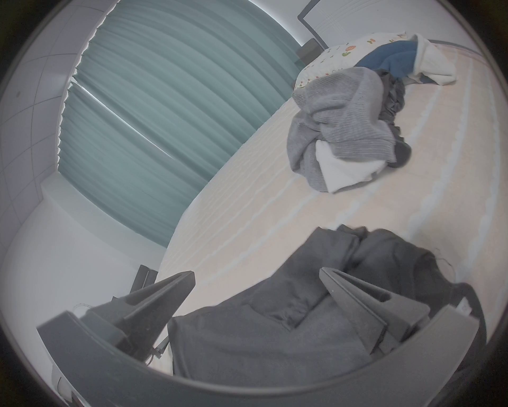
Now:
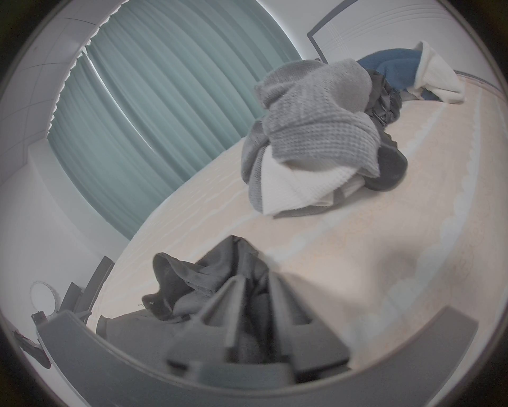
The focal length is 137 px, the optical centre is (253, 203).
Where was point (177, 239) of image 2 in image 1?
[242, 227]
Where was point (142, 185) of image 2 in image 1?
[166, 191]
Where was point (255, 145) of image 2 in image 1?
[305, 143]
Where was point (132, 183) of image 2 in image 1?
[156, 192]
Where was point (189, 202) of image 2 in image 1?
[234, 196]
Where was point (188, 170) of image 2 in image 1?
[209, 169]
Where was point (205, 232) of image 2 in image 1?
[274, 215]
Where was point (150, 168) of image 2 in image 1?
[171, 174]
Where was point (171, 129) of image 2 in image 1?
[185, 133]
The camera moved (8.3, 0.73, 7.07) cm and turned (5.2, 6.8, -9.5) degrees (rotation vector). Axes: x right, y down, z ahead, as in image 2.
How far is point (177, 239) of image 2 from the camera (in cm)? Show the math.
Same point in image 1: (242, 227)
Lens distortion: too large to triangulate
Estimated depth ≈ 27.2 cm
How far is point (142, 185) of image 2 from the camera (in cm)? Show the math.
Same point in image 1: (166, 191)
Lens distortion: too large to triangulate
Estimated depth ≈ 135.7 cm
